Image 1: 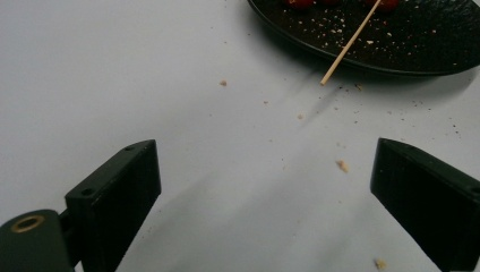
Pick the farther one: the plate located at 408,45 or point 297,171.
the plate located at 408,45
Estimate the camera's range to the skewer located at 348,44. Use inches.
~6.7 in
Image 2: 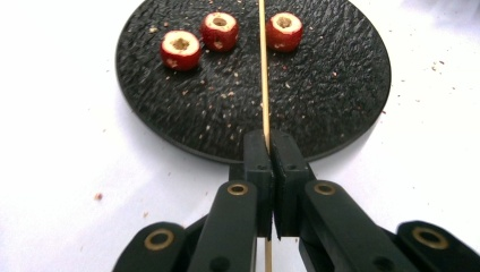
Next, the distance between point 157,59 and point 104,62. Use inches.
~2.0 in
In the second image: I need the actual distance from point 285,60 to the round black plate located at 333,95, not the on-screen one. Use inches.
~2.0 in
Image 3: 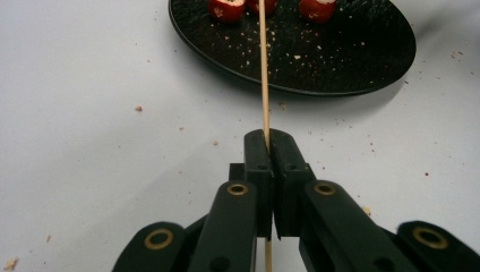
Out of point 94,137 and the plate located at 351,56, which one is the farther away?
the plate located at 351,56
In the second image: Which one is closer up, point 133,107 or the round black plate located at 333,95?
point 133,107
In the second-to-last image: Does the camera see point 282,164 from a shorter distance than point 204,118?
yes
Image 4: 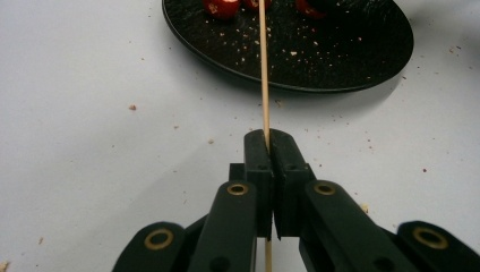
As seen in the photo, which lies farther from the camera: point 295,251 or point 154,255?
point 295,251
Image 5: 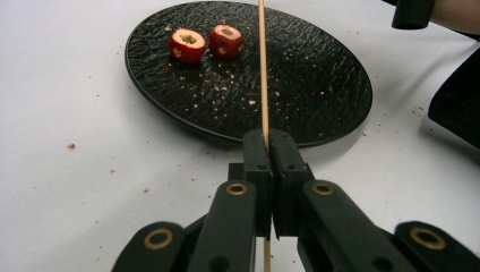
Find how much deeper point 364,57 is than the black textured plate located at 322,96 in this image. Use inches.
~3.5 in
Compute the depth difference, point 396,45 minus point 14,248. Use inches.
~8.7 in
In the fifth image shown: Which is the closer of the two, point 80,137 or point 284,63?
point 80,137
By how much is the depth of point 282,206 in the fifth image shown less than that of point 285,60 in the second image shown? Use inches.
5.0 in
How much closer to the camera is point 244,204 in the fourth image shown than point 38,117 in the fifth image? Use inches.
3.8 in
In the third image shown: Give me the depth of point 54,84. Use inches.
~6.5 in
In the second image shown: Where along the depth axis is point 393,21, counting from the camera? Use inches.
~9.8 in
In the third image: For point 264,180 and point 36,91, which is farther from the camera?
point 36,91
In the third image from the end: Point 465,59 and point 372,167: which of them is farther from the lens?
point 465,59
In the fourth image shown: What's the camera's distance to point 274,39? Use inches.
~7.9 in
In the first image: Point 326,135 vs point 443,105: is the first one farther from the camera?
no
